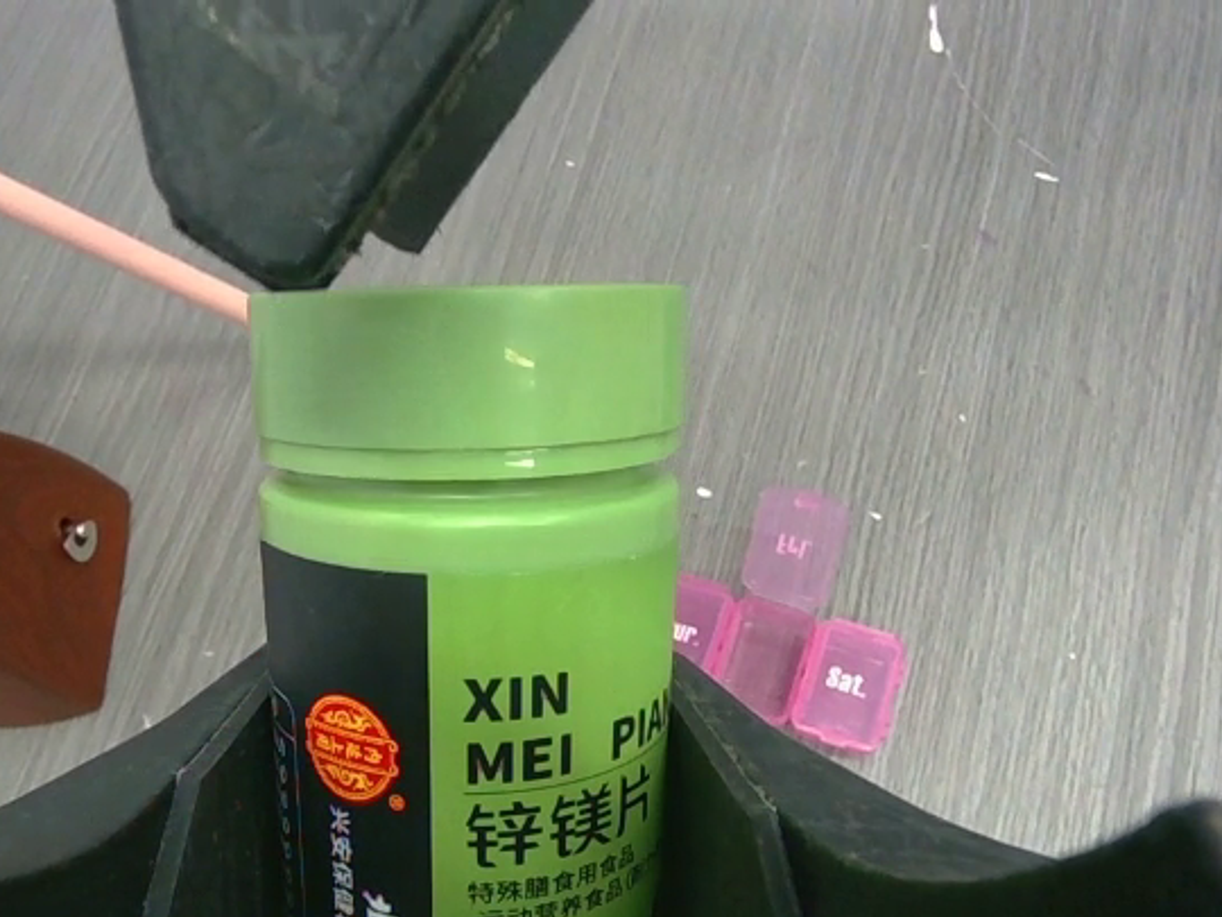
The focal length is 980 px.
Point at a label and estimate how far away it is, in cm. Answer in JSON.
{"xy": [469, 684], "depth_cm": 9.7}
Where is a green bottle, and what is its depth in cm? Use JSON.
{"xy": [462, 408], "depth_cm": 9.3}
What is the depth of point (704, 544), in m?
0.366
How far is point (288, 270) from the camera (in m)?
0.067
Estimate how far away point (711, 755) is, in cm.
9.5
